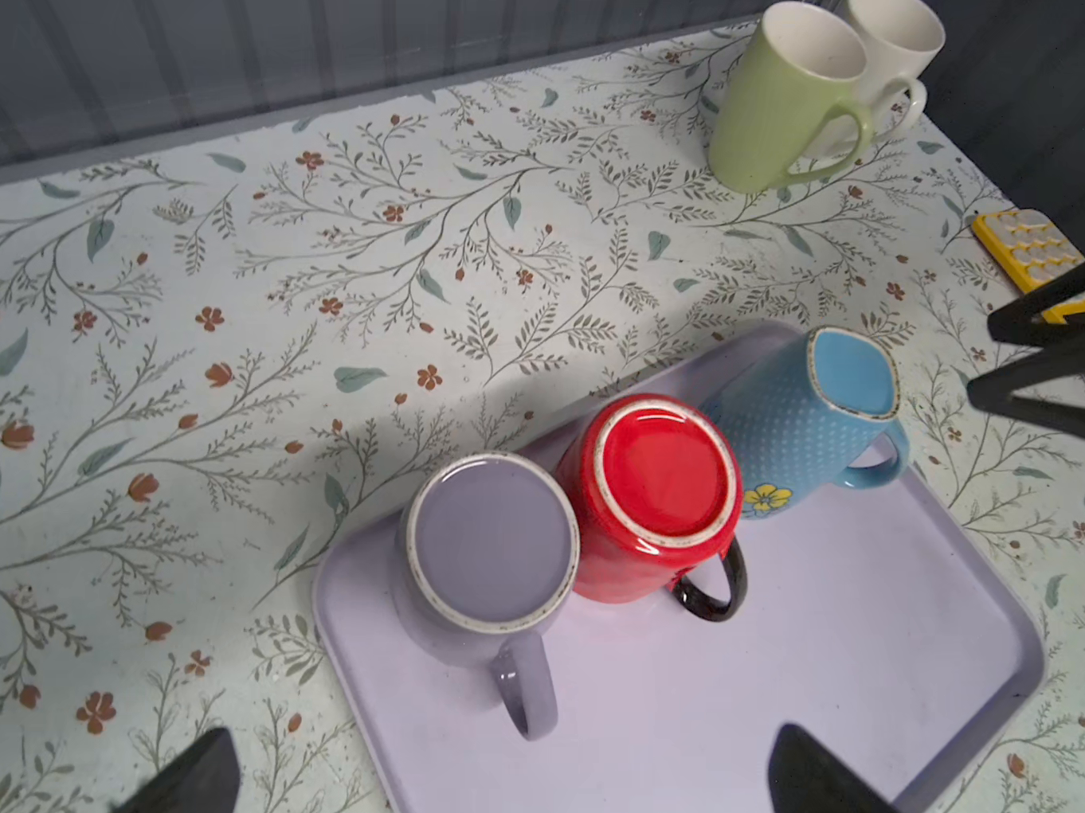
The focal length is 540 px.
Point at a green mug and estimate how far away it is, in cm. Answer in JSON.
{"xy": [797, 74], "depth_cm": 37.1}
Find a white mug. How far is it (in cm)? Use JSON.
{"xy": [897, 24], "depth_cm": 43.2}
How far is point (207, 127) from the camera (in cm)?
41.4
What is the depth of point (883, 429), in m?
0.283
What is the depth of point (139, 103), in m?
0.397
